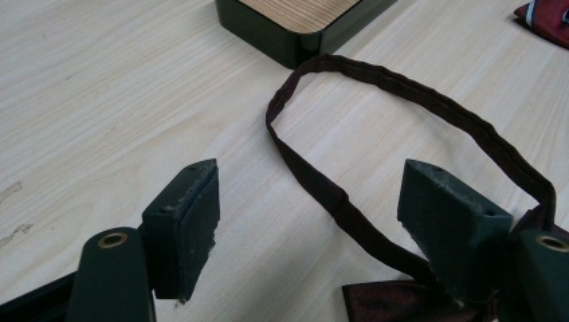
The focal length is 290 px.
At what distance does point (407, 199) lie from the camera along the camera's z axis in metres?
0.10

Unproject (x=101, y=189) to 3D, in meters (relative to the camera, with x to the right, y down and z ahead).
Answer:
(-0.099, 0.016, 0.157)

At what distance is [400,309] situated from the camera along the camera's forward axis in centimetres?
13.0

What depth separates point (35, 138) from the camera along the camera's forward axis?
0.561 feet

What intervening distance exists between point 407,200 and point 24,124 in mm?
217

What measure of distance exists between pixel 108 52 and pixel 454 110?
23.9cm

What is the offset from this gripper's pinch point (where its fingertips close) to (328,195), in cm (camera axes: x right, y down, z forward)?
(1.4, 1.1, 4.2)

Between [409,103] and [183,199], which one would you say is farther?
[409,103]

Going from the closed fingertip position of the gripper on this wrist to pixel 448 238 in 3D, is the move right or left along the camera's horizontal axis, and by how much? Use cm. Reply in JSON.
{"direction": "right", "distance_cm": 3.4}

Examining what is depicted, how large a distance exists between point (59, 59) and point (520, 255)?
0.27m

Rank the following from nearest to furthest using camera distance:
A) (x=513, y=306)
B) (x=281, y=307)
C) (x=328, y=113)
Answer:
(x=513, y=306) → (x=281, y=307) → (x=328, y=113)

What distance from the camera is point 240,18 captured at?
0.661 ft

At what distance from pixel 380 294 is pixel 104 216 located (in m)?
0.14

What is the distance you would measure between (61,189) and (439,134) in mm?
222

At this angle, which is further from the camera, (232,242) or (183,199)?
(232,242)

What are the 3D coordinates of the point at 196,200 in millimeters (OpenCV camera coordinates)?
(-23, 10, 76)

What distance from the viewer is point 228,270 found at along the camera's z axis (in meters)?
0.14

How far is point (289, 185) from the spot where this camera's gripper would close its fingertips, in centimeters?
4.9

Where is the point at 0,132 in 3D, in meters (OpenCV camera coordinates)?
(-0.169, -0.017, 0.172)

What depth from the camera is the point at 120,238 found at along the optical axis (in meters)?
0.07

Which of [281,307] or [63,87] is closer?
[281,307]

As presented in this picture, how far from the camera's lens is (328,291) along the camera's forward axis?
0.446 feet

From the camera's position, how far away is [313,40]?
184mm

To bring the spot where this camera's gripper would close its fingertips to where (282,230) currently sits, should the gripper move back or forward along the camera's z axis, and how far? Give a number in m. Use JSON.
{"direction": "forward", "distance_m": 0.036}

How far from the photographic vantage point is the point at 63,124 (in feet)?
0.58

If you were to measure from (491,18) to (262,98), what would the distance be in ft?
0.69

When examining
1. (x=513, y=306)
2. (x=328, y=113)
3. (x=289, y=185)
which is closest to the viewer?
(x=513, y=306)
